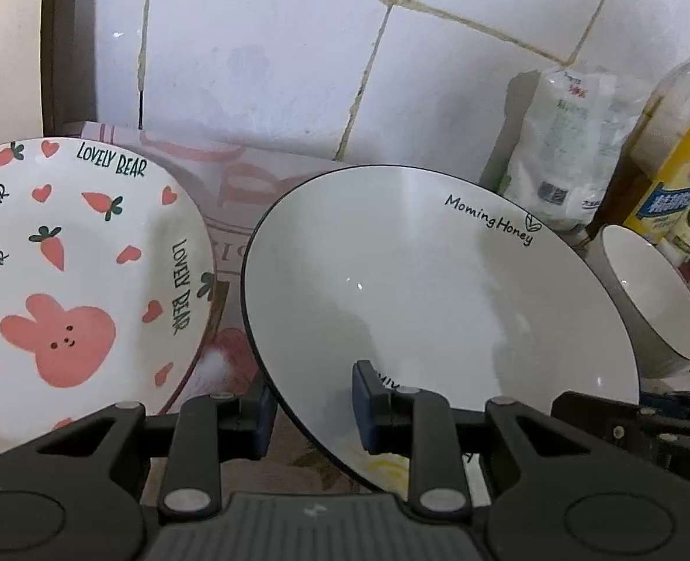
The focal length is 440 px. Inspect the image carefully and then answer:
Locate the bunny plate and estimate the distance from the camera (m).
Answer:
(16, 286), 0.170 m

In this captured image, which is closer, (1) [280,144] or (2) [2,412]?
(2) [2,412]

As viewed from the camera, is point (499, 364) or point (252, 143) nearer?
point (499, 364)

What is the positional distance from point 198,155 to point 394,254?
151mm

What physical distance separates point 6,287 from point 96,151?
0.305 ft

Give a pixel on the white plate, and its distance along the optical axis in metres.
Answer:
(436, 298), 0.221 metres

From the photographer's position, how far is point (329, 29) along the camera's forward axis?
249 millimetres

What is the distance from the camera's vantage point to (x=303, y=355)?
162 mm

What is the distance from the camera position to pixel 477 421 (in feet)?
0.331

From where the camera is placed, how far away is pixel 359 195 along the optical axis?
0.228 meters

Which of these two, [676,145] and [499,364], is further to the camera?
[676,145]

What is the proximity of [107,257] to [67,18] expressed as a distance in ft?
0.552

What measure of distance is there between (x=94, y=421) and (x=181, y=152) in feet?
0.759

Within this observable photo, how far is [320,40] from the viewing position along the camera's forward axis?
0.254m

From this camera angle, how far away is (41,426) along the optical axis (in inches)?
5.47

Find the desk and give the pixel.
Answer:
(243, 239)

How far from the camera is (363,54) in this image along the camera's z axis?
266mm

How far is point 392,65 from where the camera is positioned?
0.274 metres

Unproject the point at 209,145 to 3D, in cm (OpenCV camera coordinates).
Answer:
(-9.4, -9.5, 28.6)

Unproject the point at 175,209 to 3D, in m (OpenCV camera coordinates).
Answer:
(-0.083, -0.035, 0.203)
